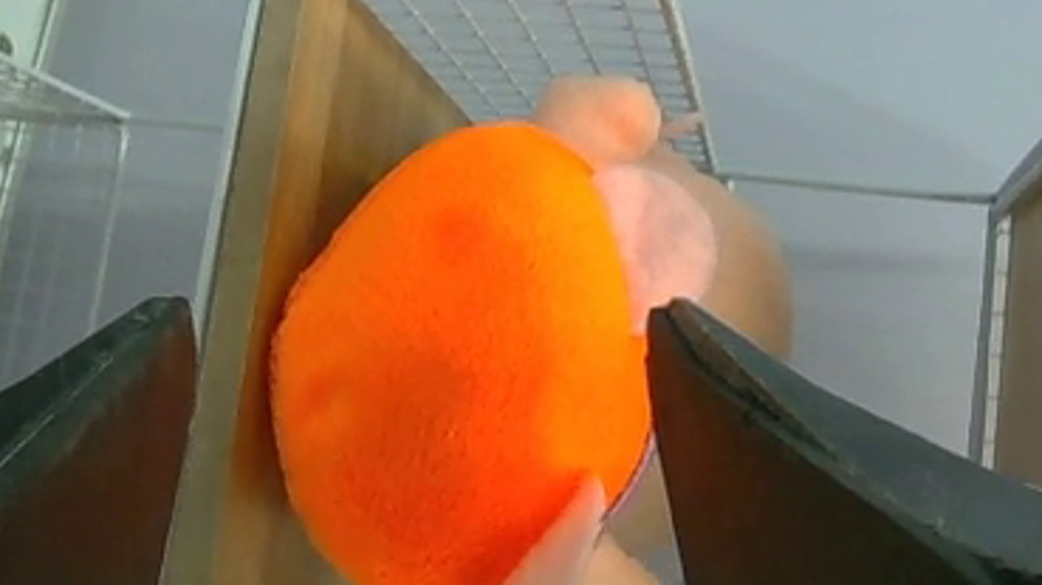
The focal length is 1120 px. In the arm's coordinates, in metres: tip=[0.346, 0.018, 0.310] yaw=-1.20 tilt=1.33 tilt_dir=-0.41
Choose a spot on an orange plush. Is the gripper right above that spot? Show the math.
Orange plush: pixel (461, 405)
Spot straight below the gripper: left of the picture
Gap right in the picture ≈ 0.047 m
Gap up in the picture ≈ -0.030 m
Picture right, in the arm's axes = (cos(yaw), sin(yaw)) = (cos(-1.20), sin(-1.20)) = (0.362, -0.932)
Picture up, in the arm's axes = (-sin(yaw), cos(yaw)) = (0.932, 0.362)
Move = gap right × picture right + gap up × picture up = 0.047 × (0.362, -0.932) + (-0.030) × (0.932, 0.362) = (-0.011, -0.055) m
Goal = tip + move = (0.346, 0.018) + (-0.011, -0.055) = (0.335, -0.037) m
Length of the move = √((-0.011)² + (-0.055)²) = 0.056 m
Lined up (within 0.02 m)? 0.056 ≥ 0.02, so no
